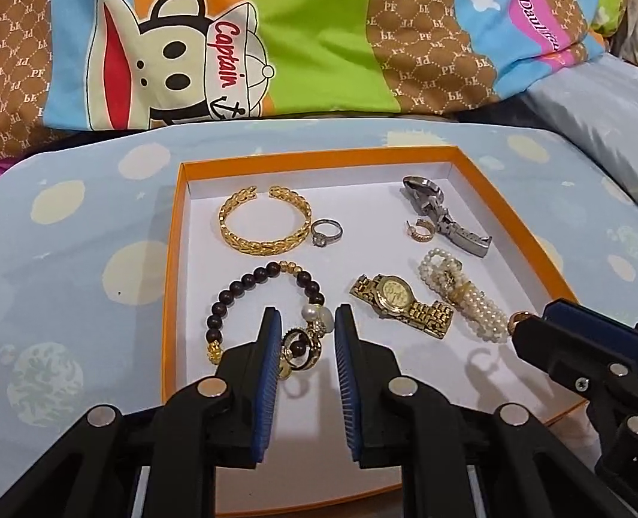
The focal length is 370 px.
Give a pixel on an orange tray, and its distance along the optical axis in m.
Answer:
[172,288], 0.168 m

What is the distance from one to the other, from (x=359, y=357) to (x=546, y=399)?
0.451 feet

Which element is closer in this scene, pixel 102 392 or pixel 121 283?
pixel 102 392

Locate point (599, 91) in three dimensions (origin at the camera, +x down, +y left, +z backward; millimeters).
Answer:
(-243, -442, -403)

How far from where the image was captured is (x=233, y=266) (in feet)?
0.687

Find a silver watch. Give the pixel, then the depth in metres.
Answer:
(444,216), 0.237 metres

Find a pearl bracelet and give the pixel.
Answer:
(462,297)

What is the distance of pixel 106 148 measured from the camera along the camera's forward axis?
28.5cm

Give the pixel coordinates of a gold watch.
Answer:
(399, 303)

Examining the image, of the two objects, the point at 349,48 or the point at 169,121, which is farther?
the point at 349,48

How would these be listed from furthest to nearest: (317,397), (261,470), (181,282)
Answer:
(181,282), (317,397), (261,470)

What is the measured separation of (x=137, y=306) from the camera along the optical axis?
0.608 feet

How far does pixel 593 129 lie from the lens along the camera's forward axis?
1.058ft

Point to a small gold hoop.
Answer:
(419,231)

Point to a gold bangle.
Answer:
(265, 219)

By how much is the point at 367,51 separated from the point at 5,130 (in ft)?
1.486

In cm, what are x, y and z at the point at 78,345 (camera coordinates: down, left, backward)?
(5.0, 12.7, -16.4)

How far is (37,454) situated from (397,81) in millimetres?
486

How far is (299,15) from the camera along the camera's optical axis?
354mm

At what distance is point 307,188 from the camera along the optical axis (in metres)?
0.259

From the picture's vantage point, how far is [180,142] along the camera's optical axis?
0.291 m

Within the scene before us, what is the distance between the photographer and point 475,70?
1.223ft

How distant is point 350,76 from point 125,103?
26.1 cm
